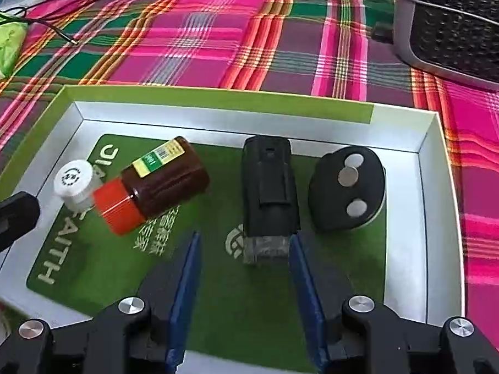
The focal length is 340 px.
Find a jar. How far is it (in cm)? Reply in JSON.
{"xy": [166, 177], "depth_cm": 16.1}
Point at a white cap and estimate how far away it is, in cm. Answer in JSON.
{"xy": [77, 177], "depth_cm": 17.8}
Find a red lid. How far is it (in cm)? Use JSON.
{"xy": [114, 202], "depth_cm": 15.4}
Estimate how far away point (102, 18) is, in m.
0.356
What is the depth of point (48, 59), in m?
0.311
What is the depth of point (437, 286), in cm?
12.8
